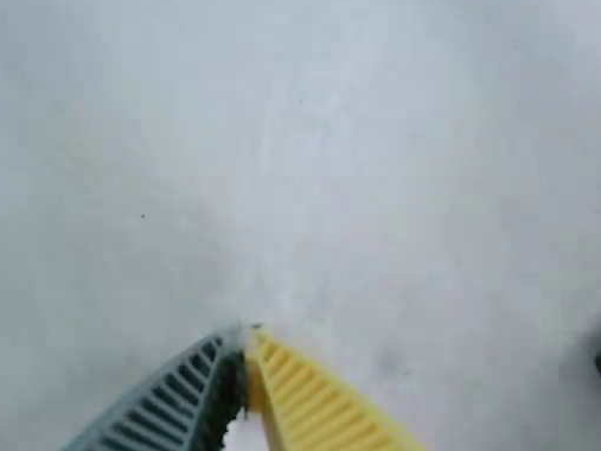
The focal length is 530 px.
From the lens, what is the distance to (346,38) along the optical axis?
0.613 ft

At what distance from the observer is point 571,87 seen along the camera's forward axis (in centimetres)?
18.9

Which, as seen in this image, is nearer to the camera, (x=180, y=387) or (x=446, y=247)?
(x=180, y=387)

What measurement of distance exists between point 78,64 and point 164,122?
0.036 metres

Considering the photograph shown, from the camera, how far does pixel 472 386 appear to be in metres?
0.161

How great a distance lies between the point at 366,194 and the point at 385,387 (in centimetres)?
6.0

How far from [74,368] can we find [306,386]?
8.1cm

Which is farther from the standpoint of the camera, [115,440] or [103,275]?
[103,275]

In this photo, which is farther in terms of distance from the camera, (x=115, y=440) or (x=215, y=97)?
(x=215, y=97)

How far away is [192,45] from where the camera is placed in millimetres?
182

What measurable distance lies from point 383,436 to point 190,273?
0.087m

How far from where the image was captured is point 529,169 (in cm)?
17.9

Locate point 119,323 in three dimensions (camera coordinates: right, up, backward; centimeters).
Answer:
(-5.4, -2.9, -15.8)

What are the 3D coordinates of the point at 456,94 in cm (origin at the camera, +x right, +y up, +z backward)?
(5.3, 4.4, -18.4)

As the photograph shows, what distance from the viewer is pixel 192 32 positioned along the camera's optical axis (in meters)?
0.183

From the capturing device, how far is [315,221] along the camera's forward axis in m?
0.170

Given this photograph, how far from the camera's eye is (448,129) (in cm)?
18.1

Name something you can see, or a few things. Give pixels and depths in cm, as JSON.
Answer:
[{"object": "white table", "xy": [251, 90], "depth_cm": 17.9}]
